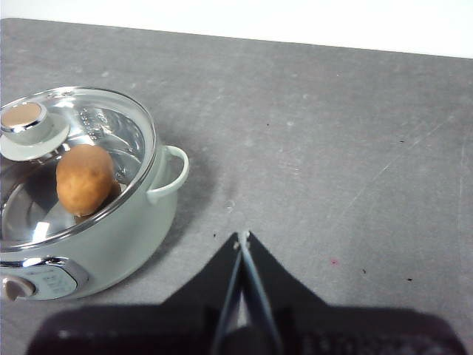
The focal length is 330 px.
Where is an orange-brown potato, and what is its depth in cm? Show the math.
Pixel: (84, 180)
Edge pixels: (60, 202), (108, 154)
Size in the image = √((108 - 60)² + (202 - 154)²) = 68 px
True size ≈ 8.0 cm
Distance = focal length · true size / size in the image = 330 · 8.0 / 68 = 38.8 cm
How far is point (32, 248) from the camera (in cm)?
29.7
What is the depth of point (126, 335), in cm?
5.2
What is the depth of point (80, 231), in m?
0.31
